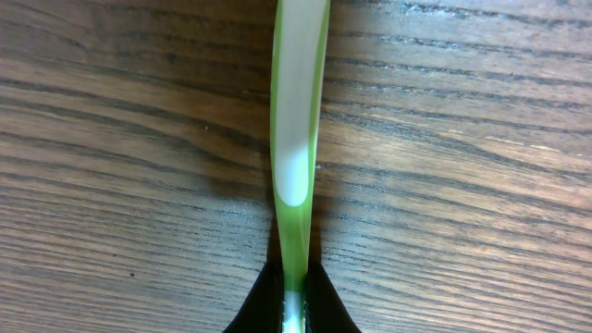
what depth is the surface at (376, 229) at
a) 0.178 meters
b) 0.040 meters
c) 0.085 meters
c) 0.085 meters
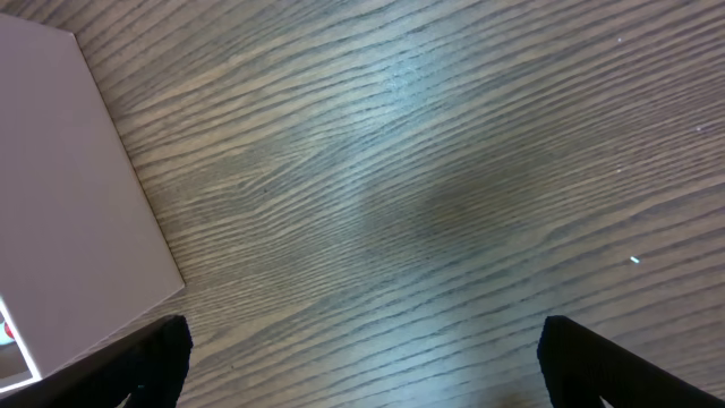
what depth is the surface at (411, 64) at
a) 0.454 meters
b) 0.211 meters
b) 0.211 meters
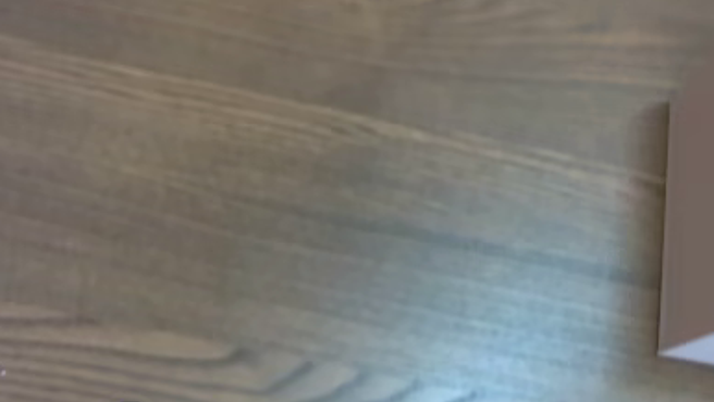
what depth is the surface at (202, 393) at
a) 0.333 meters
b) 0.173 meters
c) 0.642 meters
a) 0.333 meters
